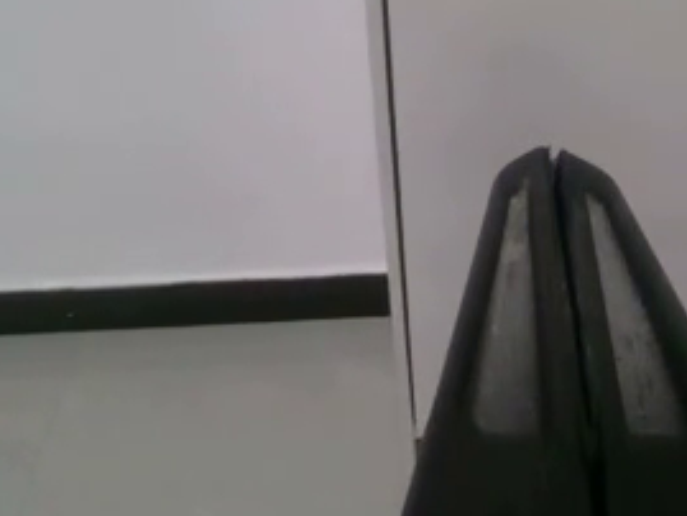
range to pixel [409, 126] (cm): 50.1
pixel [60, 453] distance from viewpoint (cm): 96.7
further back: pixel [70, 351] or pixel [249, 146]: pixel [70, 351]
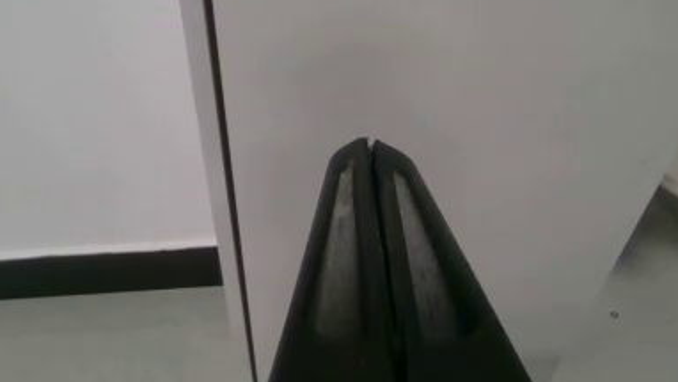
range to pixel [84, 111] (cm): 55.6
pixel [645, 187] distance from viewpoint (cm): 32.0
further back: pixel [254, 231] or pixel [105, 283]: pixel [105, 283]
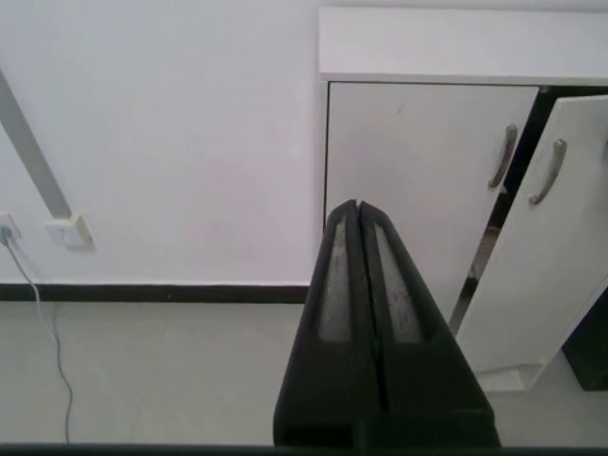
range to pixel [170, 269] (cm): 106.9
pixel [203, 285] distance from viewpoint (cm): 110.1
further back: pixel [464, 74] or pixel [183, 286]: pixel [183, 286]
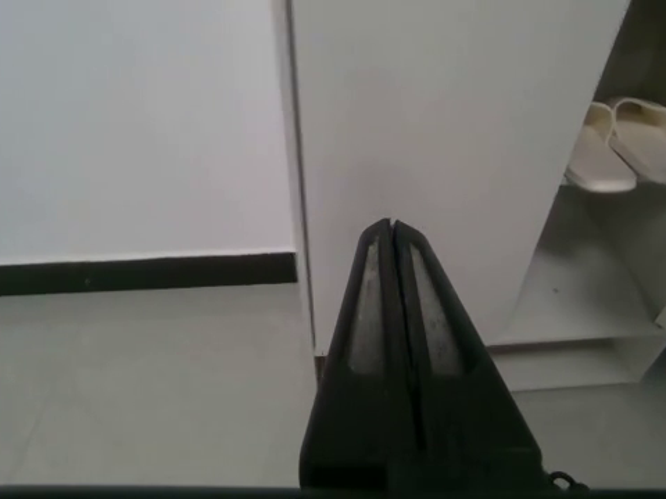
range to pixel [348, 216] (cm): 41.1
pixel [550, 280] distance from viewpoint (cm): 65.5
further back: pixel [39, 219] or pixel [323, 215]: pixel [39, 219]
